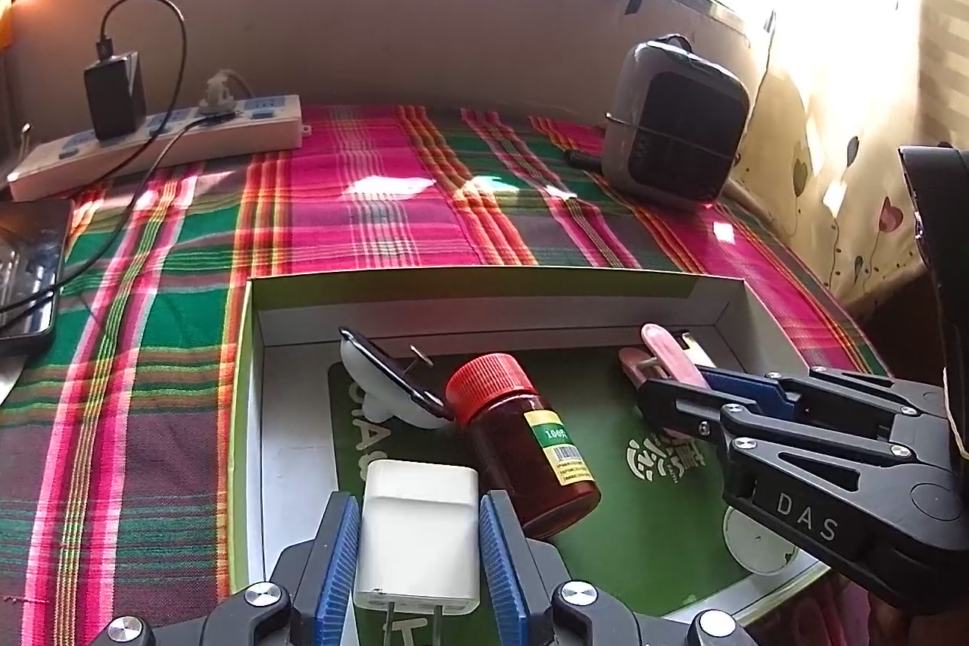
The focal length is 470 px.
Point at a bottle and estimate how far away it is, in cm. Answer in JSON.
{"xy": [528, 456], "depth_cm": 12.7}
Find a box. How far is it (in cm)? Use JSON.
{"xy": [649, 544], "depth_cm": 14.2}
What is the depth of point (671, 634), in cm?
6.5
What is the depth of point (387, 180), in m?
0.29
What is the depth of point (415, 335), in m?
0.19
